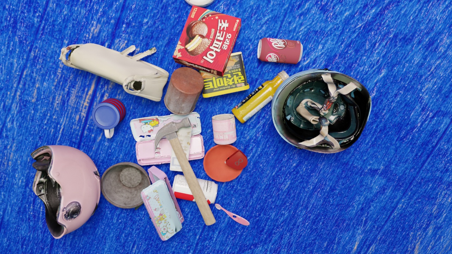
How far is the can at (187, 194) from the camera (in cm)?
98.7
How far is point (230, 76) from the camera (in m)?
0.860
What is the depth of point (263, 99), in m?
0.900
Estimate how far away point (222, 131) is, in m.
0.907
